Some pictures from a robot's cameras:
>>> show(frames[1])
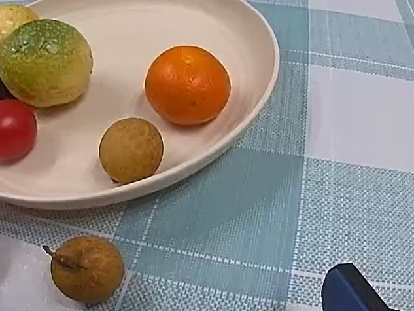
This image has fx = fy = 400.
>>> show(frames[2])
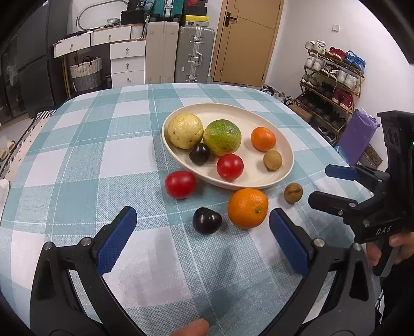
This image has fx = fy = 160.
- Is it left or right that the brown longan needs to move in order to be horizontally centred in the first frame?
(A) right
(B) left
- (A)
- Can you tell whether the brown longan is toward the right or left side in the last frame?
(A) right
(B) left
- (A)
